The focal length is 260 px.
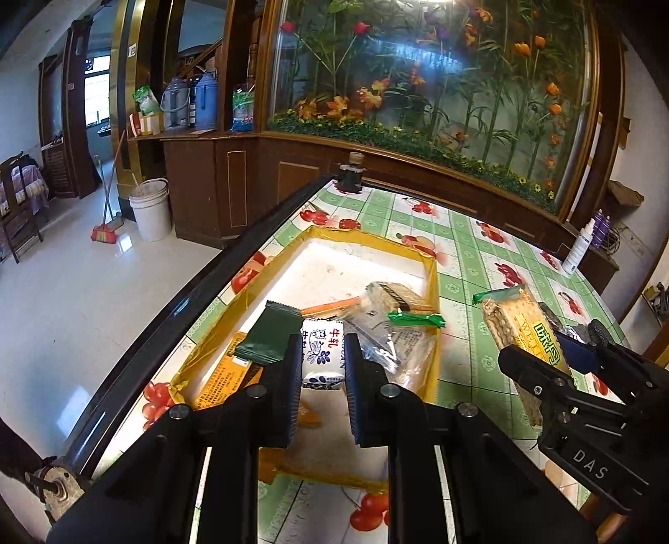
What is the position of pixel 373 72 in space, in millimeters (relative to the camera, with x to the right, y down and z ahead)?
(246, -966, 935)

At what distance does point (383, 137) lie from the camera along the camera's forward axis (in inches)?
44.63

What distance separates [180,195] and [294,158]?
29.90 inches

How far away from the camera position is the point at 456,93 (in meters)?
0.89

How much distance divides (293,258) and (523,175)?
1.41 m

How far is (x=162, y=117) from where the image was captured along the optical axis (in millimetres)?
1212

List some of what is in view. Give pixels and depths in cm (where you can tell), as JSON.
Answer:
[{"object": "shallow white tray", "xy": [335, 260], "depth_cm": 36.1}, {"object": "clear-wrapped cracker pack", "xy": [393, 293]}, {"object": "small white milk candy packet", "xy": [323, 352], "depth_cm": 10.9}, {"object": "table", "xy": [473, 255], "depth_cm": 43.6}, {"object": "dark green sachet", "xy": [268, 331], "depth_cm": 22.9}]

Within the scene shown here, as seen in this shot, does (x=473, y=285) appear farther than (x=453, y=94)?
No

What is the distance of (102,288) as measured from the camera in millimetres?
1161

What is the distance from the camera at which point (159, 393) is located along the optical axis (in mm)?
174

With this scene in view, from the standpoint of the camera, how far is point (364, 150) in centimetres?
112.4

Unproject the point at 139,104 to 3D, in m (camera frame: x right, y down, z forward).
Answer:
(-1.220, -1.136, 1.113)

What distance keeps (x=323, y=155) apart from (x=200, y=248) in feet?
3.21

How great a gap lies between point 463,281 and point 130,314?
1.44 m

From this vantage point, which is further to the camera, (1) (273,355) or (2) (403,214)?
(2) (403,214)

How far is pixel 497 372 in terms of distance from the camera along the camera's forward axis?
237mm

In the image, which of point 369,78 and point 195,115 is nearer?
point 369,78

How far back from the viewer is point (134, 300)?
1.15 metres
